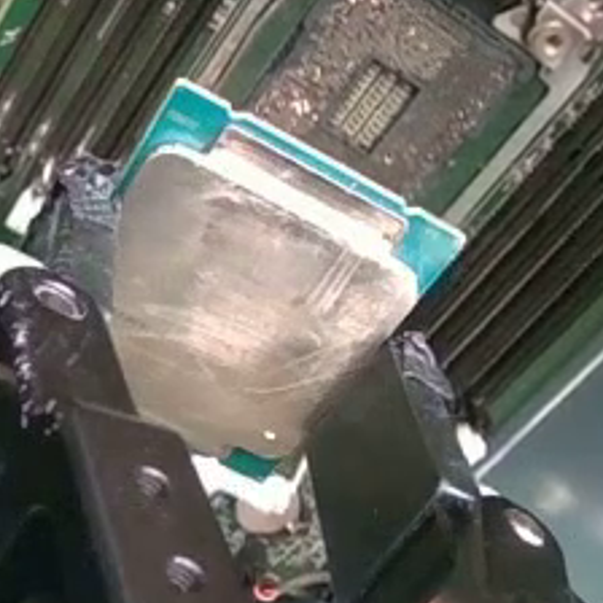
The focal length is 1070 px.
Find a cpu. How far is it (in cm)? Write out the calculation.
Pixel: (265, 286)
Opposite edges: (116, 222), (358, 357)
Span in the image = √((358 − 116)² + (357 − 222)²) = 277 px
True span ≈ 3.9 cm
Distance = focal length × true span / span in the image = 1070 × 3.9 / 277 = 15.1 cm
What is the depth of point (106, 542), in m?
0.08
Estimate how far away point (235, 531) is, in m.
0.33
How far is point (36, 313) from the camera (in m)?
0.11
